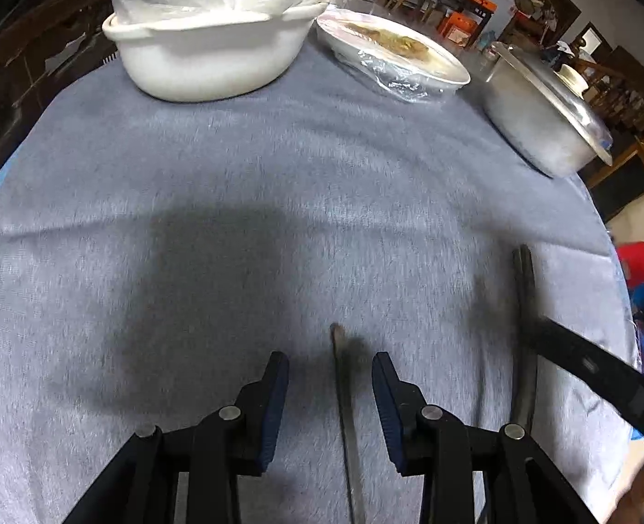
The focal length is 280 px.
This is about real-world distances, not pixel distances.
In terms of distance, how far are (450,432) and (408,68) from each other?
0.964ft

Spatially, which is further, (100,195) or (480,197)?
(480,197)

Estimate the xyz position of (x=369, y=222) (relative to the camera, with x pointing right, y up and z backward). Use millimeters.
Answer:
(28, 24, -168)

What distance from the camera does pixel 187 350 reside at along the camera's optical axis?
0.117 meters

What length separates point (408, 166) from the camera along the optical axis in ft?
0.651

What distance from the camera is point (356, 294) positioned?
0.147m

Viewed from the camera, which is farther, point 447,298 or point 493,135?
point 493,135

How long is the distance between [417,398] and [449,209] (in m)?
0.152

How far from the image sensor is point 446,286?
163mm

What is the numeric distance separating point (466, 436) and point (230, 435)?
0.065 metres

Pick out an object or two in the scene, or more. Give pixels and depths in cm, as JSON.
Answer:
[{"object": "loose chopstick", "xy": [344, 409], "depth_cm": 12.2}]

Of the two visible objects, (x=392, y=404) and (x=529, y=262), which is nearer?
(x=392, y=404)

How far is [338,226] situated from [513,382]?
157mm

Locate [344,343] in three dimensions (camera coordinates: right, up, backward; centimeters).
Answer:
(1.1, -4.0, -13.5)

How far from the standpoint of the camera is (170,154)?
0.158m

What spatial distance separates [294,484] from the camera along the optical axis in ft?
0.332

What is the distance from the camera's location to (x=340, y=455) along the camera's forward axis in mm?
112

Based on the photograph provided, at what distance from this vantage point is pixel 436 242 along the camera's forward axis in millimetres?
175
